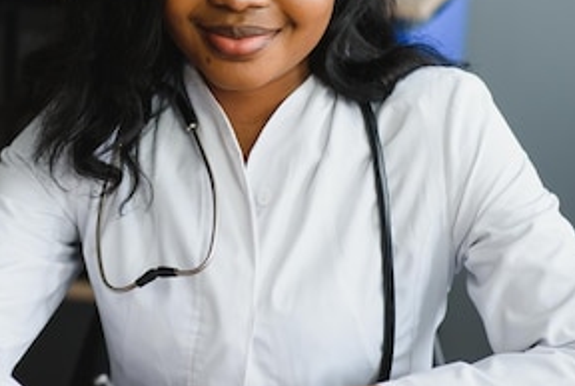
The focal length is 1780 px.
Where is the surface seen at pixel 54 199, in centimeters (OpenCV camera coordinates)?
(-21, 1, 157)

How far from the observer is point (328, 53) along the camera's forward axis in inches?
62.7

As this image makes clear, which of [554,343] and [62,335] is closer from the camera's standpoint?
[554,343]

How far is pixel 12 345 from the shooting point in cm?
152

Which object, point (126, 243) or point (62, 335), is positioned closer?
point (126, 243)

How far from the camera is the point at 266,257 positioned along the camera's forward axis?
5.07 ft

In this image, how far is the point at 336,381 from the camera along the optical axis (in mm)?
1548

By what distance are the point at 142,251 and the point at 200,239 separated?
53mm

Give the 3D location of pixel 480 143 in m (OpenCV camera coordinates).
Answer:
(0.17, -0.04, 1.56)

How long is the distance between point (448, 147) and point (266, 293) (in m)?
0.20

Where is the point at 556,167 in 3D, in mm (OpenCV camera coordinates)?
(408, -40, 2737)

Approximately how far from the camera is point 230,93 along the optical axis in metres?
1.61

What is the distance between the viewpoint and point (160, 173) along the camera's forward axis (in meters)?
1.57

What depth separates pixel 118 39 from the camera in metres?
1.57

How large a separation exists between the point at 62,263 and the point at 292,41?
0.95ft

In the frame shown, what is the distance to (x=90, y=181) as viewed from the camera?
1567 mm

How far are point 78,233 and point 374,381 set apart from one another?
0.29m

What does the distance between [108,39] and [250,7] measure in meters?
0.18

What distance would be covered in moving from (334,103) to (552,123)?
118cm

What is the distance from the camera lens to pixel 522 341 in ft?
4.83
